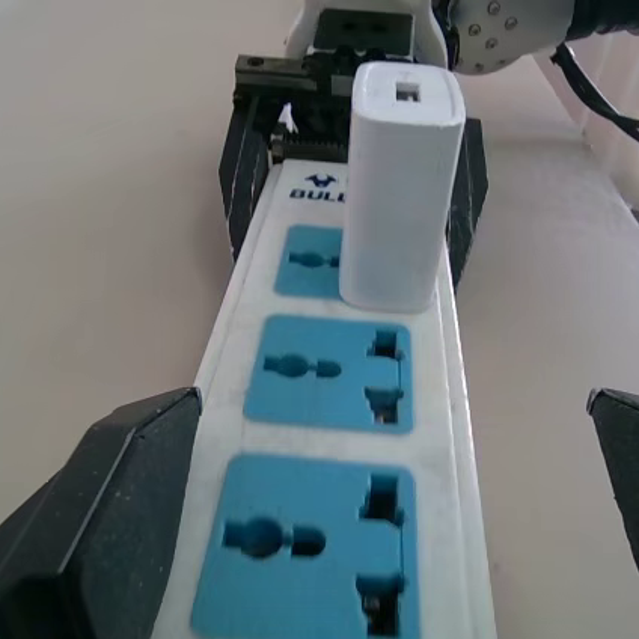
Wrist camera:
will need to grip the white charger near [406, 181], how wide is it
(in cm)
~2.3cm
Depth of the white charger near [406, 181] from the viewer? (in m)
~0.125m
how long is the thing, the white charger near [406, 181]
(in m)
~0.058m
